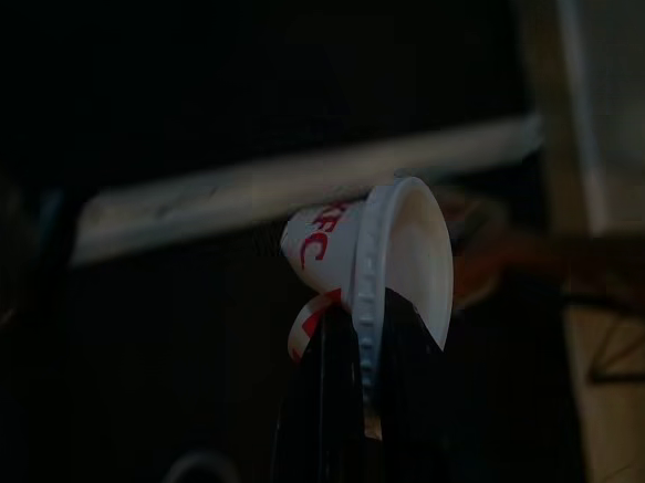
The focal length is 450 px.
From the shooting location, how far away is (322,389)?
0.238ft

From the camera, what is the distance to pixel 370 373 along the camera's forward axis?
0.084 m

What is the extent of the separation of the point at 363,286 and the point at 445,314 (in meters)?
0.068

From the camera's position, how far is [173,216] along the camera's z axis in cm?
42.7

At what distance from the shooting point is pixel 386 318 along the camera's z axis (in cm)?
8.7

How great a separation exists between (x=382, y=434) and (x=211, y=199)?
386mm

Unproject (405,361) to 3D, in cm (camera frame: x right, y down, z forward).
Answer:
(1.4, 2.0, 7.6)

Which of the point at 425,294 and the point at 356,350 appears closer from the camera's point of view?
the point at 356,350

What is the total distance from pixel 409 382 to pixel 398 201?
0.046 meters

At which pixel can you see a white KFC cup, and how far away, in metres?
[366, 264], 0.092 metres

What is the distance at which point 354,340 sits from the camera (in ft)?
0.271

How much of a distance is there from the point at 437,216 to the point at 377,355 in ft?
0.219

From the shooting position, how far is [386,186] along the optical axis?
0.109m

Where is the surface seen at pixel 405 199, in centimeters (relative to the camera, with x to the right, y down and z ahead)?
(2.3, -1.1, 12.3)

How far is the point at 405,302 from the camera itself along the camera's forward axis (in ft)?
0.298

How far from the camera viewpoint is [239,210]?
0.445m

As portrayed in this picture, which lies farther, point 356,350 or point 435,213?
point 435,213
